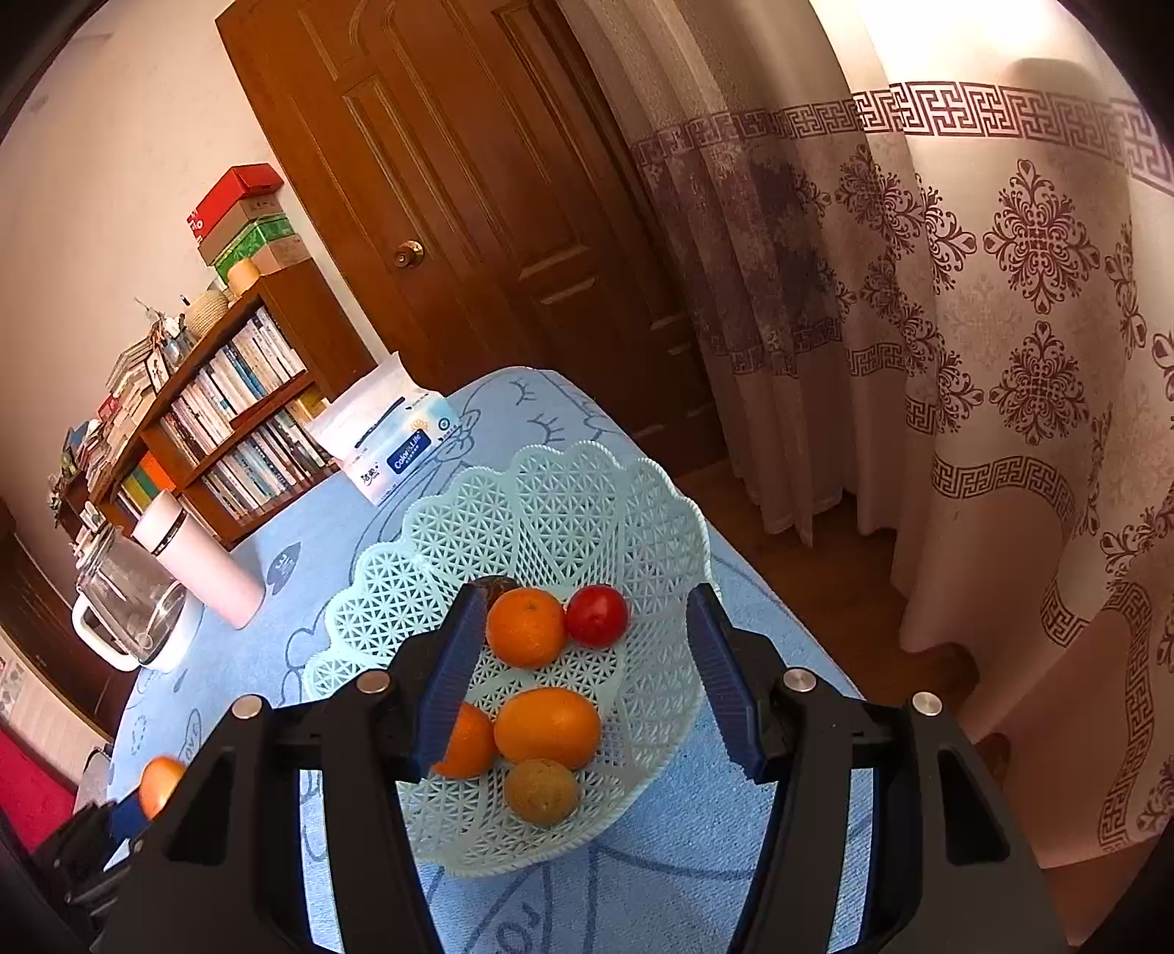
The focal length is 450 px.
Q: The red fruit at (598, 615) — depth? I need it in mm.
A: Approximately 193mm.
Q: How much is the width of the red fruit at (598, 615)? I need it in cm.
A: Approximately 2.9cm.
